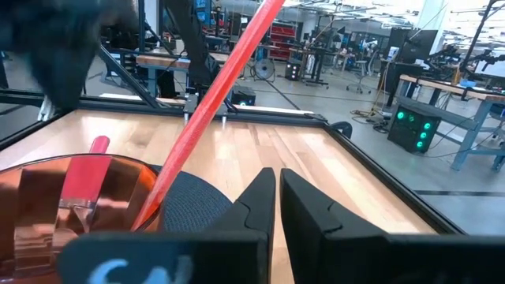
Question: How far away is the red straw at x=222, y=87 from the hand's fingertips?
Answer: 0.046 m

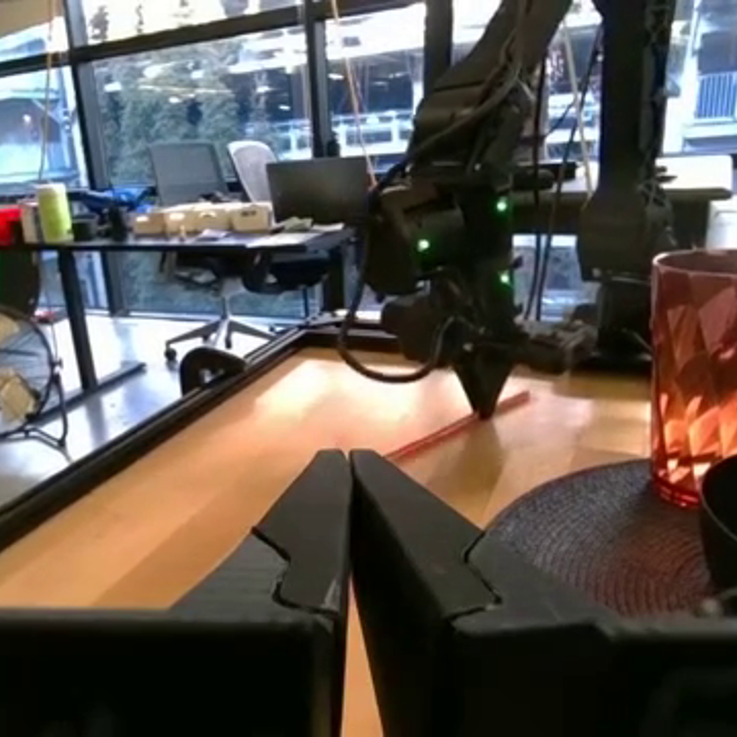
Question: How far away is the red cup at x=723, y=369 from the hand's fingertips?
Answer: 0.408 m

